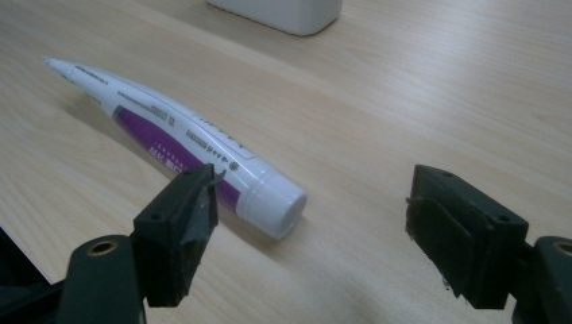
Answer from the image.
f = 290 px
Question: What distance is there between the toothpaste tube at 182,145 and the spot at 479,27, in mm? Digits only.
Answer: 288

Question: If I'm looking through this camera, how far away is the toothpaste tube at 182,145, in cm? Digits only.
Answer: 15.7

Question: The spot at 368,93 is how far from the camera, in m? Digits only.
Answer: 0.219

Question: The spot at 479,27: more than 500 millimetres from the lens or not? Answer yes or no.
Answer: No.

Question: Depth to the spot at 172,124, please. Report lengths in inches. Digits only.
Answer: 6.3

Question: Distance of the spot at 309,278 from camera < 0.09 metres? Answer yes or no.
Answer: No.

